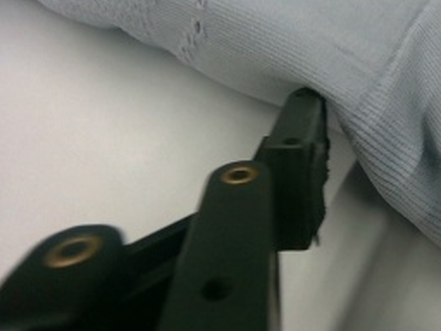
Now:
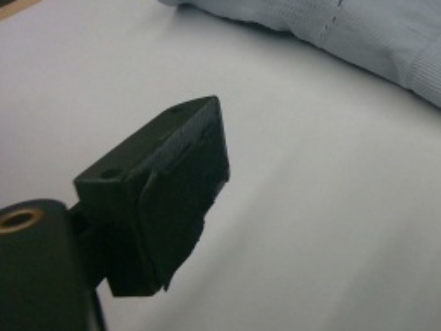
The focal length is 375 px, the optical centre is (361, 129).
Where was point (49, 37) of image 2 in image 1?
out of view
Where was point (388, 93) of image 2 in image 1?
hidden
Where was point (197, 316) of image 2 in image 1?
out of view
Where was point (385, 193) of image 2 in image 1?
out of view
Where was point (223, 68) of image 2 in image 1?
[14, 99]
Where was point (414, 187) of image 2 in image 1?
out of view
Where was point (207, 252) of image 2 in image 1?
out of view
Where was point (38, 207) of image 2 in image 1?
on the gripper
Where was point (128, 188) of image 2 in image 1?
on the gripper
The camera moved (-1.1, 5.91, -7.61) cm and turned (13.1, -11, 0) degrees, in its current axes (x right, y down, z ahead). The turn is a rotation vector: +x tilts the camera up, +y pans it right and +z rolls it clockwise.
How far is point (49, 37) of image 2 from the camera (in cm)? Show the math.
Match in image 1: out of view, so can't triangulate
Depth by eye ≈ 28.3 cm
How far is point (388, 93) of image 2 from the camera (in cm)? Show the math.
Match in image 1: hidden, so can't triangulate
Depth by eye ≈ 19.3 cm
